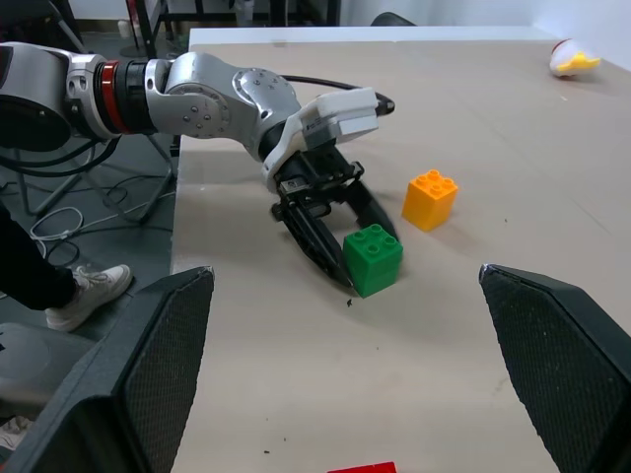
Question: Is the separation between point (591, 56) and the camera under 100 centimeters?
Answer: Yep

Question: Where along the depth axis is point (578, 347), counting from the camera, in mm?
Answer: 66 millimeters

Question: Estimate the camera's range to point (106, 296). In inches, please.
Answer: 41 inches

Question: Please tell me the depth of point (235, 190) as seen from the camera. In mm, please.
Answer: 368 millimeters

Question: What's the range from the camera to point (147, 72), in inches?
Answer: 12 inches

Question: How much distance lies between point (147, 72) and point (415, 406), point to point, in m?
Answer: 0.30 meters

